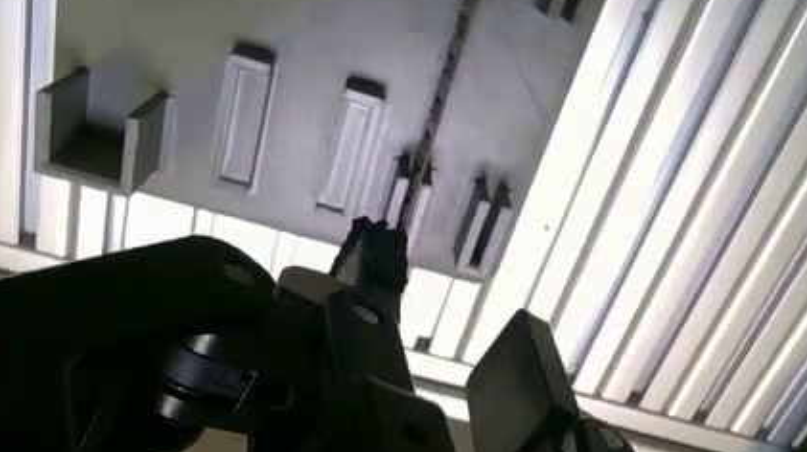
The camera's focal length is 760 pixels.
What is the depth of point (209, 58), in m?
0.307
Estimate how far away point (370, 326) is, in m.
0.112
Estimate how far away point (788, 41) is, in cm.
31.3
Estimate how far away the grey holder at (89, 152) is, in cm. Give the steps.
Actual size ~ 4.8 cm
Edge pixels: (37, 113), (162, 146)
Apparent size = sqrt((162 - 37)**2 + (146 - 113)**2) = 129 px
Distance from the camera = focal length * actual size / apparent size = 760 * 4.8 / 129 = 28.3 cm
